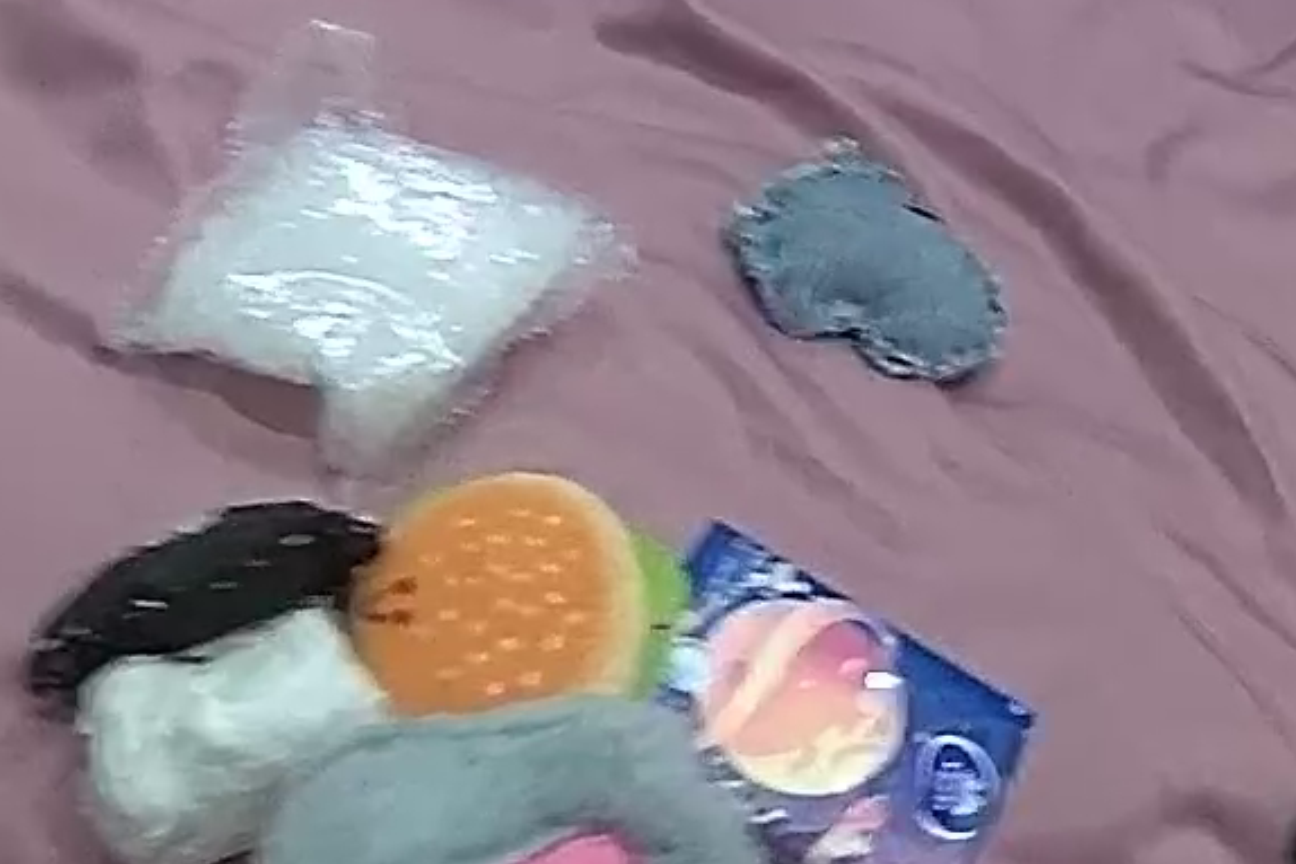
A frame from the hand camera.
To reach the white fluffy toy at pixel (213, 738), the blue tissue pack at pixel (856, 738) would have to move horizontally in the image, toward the left.
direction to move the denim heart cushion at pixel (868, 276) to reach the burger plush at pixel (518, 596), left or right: left
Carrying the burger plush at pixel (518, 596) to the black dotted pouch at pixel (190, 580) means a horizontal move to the left in the frame.
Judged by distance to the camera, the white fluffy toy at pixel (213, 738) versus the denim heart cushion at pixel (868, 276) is closer.
